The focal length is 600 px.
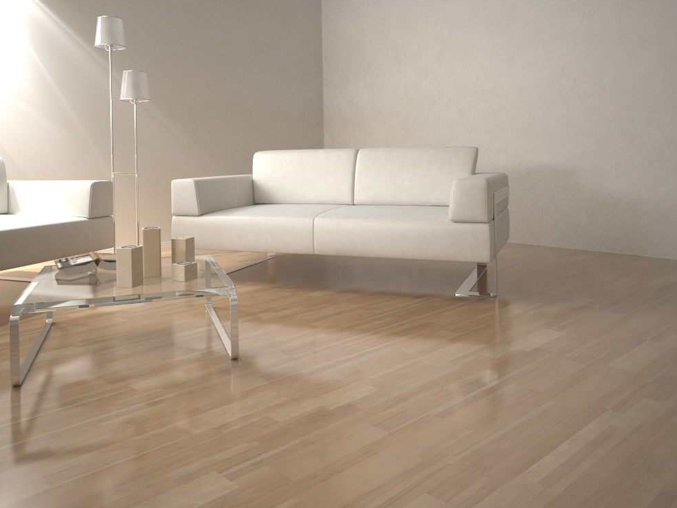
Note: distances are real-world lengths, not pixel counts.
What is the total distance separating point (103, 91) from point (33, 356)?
2865 millimetres

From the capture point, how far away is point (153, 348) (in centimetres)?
228

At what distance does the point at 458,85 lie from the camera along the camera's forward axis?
4.82m

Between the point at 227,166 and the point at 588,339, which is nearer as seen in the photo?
the point at 588,339

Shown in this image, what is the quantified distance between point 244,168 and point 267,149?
1.06 feet

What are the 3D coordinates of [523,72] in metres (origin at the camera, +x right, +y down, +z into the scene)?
(1.40, -1.36, 4.39)

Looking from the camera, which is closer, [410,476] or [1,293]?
[410,476]

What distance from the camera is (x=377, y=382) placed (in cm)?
193

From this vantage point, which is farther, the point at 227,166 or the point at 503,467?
the point at 227,166

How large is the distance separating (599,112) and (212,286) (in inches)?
124

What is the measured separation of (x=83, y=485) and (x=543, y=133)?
388cm

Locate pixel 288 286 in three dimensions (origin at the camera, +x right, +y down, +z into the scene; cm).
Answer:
(-27, 17, 329)

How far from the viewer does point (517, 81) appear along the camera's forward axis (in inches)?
175

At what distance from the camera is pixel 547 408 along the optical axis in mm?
1716

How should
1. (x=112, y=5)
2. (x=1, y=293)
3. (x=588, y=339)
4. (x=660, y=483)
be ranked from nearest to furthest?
(x=660, y=483)
(x=588, y=339)
(x=1, y=293)
(x=112, y=5)

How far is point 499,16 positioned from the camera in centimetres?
446

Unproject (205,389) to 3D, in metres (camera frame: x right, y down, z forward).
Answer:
(-0.40, 0.40, 1.89)

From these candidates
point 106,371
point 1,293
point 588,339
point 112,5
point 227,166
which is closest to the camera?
point 106,371

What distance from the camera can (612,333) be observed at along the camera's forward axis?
237cm

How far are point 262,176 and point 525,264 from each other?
68.7 inches

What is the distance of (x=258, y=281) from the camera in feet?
11.2

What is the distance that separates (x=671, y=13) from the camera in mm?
3616

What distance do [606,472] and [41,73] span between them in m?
4.23
